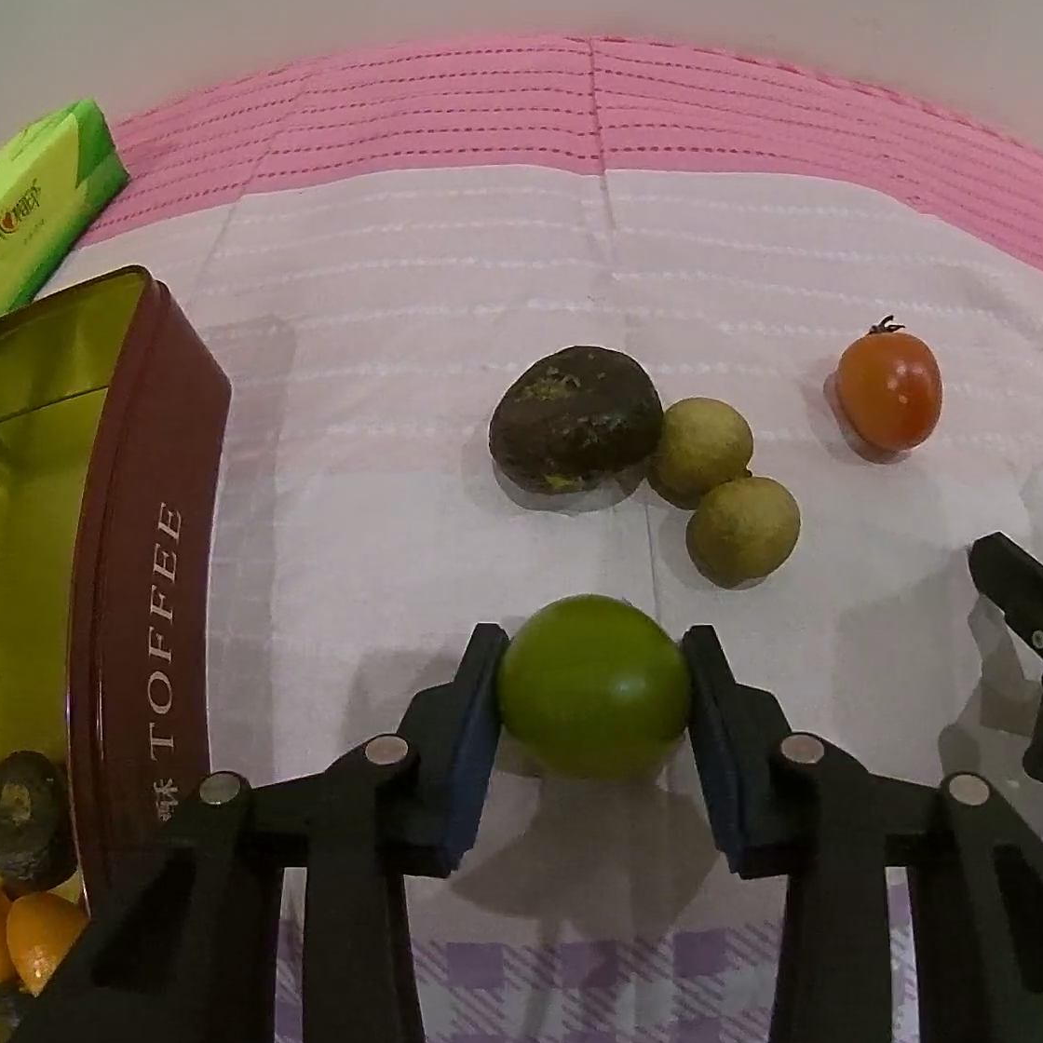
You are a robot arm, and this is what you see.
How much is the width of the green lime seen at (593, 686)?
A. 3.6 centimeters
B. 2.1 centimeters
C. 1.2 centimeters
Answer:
A.
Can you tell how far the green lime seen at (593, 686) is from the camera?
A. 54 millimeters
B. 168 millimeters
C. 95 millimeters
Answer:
C.
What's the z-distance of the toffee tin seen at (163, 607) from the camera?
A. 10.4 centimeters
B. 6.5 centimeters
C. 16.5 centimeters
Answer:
A.
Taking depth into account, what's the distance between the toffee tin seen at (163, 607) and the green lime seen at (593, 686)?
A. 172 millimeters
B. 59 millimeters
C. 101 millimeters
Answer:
C.
